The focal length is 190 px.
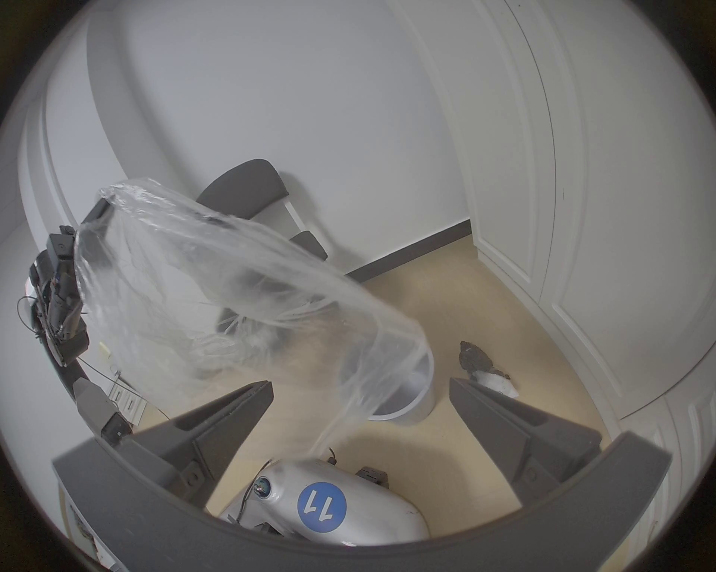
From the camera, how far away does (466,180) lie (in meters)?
0.568

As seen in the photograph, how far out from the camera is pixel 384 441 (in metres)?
0.466

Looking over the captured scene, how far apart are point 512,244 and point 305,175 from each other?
32.09 inches

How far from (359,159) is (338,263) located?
51.5 centimetres

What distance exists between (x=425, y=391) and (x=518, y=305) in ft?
1.734

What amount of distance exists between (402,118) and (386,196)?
1.127 ft

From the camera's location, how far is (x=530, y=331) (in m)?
0.480

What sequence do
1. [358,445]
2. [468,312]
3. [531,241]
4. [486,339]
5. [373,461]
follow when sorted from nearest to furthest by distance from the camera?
[531,241] < [373,461] < [358,445] < [486,339] < [468,312]

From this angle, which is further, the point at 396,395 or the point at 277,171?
the point at 277,171

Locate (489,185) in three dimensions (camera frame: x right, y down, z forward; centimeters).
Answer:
(39.0, -30.1, 45.9)

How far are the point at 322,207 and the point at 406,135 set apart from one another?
1.570 feet

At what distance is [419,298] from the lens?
814 millimetres

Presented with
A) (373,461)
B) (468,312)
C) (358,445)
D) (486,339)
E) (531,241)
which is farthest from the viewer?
(468,312)

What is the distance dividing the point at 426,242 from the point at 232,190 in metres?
0.926

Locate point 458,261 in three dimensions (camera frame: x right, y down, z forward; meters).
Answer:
(0.487, -0.124, 0.860)

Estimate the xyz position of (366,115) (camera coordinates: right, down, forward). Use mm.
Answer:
(36, -676, 601)

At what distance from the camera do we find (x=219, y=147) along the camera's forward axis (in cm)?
59.7

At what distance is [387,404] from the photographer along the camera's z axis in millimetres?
549

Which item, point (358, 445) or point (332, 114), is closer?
point (358, 445)

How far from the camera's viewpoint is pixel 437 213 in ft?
2.900

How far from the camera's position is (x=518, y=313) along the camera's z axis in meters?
0.545

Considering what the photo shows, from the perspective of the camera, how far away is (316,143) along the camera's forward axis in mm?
659

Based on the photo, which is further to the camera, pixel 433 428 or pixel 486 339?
pixel 486 339
